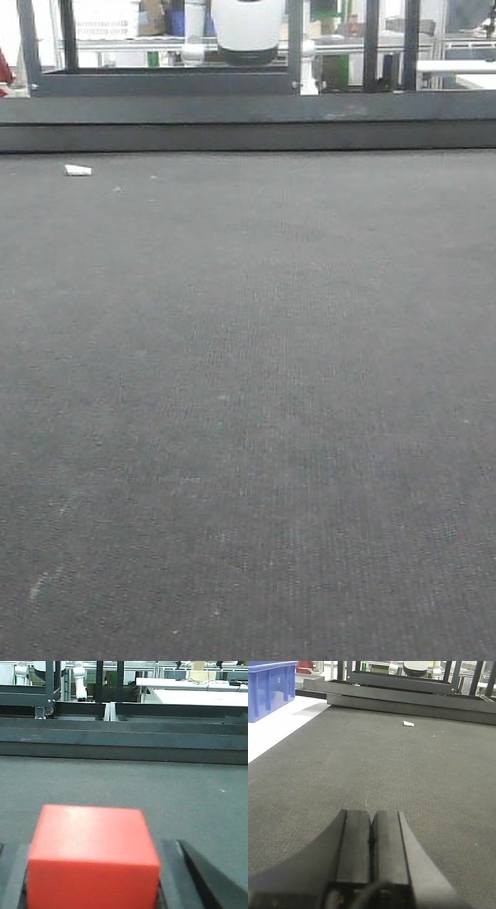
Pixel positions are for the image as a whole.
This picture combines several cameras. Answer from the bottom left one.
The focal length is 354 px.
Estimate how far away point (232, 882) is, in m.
0.089
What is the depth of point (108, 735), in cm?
91.8
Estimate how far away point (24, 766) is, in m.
0.885
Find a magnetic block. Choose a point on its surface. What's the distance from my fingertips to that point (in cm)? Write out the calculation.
Where the fingertips would meet: at (85, 857), depth ≈ 12.0 cm
Magnetic block: at (93, 878), depth ≈ 8.8 cm
Ahead = object depth - fingertip depth = 8.8 - 12.0 = -3.2 cm
Right of the fingertips ≈ 0.2 cm
Down from the fingertips ≈ -0.3 cm
Straight-line distance = sqrt(ahead^2 + right^2 + down^2) = sqrt((-3.2)^2 + 0.2^2 + (-0.3)^2) = 3.2 cm
